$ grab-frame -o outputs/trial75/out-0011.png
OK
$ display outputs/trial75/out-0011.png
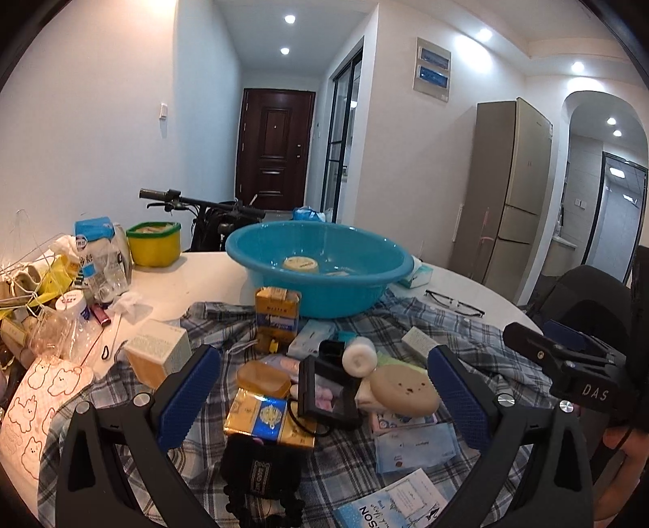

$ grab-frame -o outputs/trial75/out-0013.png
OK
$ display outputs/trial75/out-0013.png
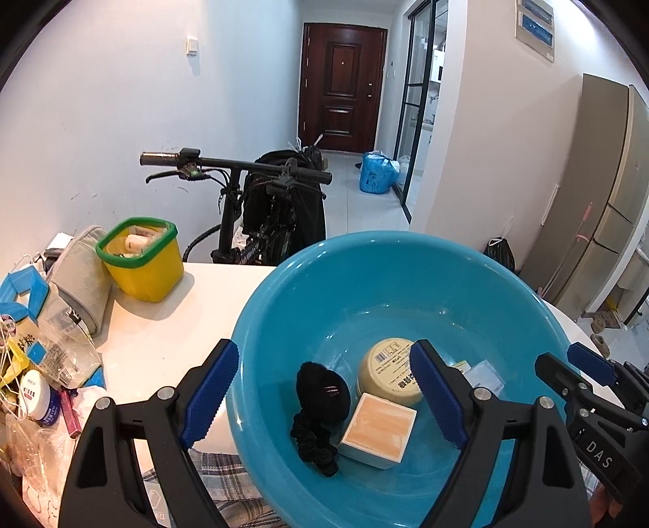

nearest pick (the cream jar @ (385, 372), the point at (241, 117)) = cream jar @ (385, 372)
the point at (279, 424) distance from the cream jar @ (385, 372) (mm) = 104
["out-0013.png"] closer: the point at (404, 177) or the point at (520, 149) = point at (520, 149)
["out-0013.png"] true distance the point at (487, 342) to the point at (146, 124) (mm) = 1095
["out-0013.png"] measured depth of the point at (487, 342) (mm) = 266
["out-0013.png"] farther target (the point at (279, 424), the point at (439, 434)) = point at (439, 434)
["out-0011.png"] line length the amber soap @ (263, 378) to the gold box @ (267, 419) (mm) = 58
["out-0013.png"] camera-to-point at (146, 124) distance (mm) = 597
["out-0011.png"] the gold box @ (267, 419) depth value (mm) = 203
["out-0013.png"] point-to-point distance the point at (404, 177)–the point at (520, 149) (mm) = 1358
